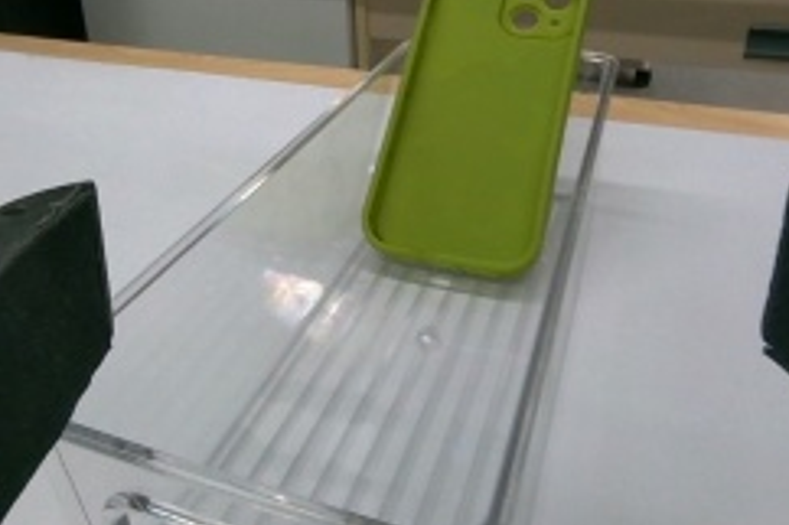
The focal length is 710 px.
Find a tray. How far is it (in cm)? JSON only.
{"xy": [311, 415], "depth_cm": 22.4}
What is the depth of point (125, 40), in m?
1.865
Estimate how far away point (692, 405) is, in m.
0.224
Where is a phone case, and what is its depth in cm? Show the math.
Position in the image: (458, 200)
Opposite edges: (398, 93), (561, 125)
Size in pixels = √((561 − 398)² + (125 − 93)²) = 166 px
Actual size ≈ 7.4 cm
Distance from the camera = focal length × actual size / size in pixels = 710 × 7.4 / 166 = 31.7 cm
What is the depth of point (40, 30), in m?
1.582
